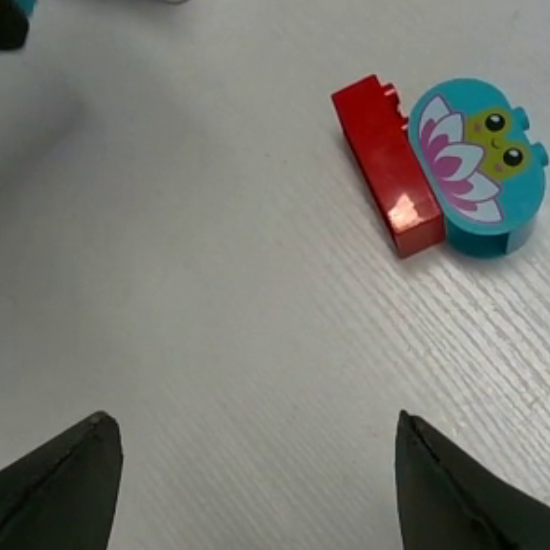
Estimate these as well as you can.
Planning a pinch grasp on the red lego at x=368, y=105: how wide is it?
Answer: The red lego at x=368, y=105: about 2.0cm.
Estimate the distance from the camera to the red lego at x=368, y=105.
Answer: Estimated at 27.8cm.
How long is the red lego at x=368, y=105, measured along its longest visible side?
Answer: I'd guess 6.9cm.
